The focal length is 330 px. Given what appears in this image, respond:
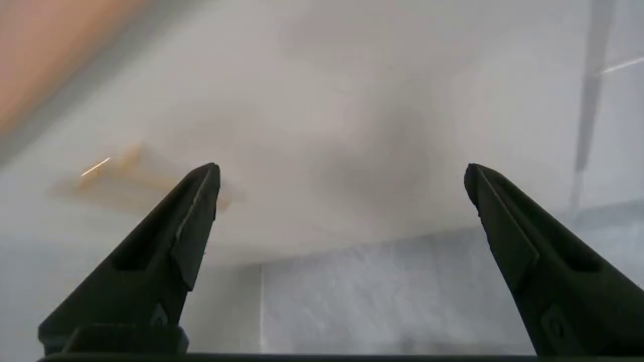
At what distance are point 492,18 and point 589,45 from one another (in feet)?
0.207

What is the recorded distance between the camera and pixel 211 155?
10.32 inches

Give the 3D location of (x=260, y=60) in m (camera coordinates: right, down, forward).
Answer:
(-0.032, -0.062, 0.171)

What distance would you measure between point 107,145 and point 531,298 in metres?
0.270

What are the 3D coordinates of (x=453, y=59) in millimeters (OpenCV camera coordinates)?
(72, -65, 177)

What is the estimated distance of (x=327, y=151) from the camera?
266 mm

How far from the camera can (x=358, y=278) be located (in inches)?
33.37

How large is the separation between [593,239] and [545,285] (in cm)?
68.8

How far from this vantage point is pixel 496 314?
659mm

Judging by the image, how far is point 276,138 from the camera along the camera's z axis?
244 millimetres

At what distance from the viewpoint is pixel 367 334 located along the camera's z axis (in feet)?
2.662

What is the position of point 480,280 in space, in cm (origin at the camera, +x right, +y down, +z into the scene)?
(33.7, 21.1, 68.7)

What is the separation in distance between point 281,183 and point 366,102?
144 mm

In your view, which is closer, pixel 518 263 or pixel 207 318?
pixel 518 263

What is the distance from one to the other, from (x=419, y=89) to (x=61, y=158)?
0.273m

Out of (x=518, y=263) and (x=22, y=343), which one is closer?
(x=518, y=263)

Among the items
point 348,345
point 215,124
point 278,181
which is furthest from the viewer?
point 348,345

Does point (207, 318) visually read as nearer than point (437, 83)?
No

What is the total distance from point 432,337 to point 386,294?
0.135 metres

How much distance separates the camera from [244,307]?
36.66 inches

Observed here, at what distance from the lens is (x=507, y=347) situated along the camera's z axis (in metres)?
0.633

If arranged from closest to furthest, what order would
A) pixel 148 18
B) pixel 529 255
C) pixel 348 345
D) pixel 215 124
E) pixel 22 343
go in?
pixel 529 255, pixel 148 18, pixel 215 124, pixel 22 343, pixel 348 345

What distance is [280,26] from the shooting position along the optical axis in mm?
153
